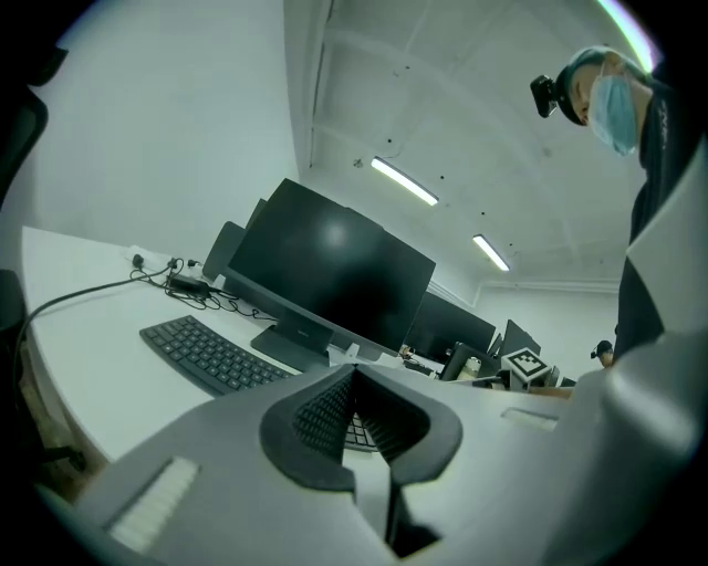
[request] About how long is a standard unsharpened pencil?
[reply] A standard unsharpened pencil is about 19 centimetres long.
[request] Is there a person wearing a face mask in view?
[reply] Yes
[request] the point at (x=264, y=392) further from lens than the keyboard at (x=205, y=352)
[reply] no
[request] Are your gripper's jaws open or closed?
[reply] Nearly closed, tips together
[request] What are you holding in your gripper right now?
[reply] Nothing
